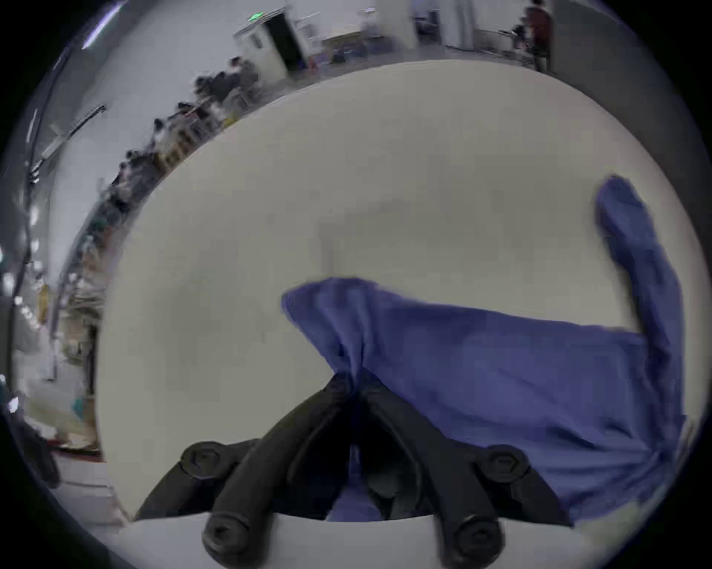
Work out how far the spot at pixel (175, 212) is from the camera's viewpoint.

I'd say 49.1 centimeters.

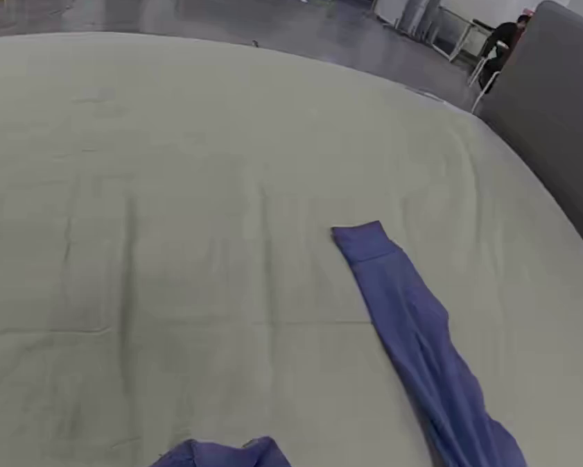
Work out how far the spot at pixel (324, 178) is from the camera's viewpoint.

I'd say 57.9 centimeters.

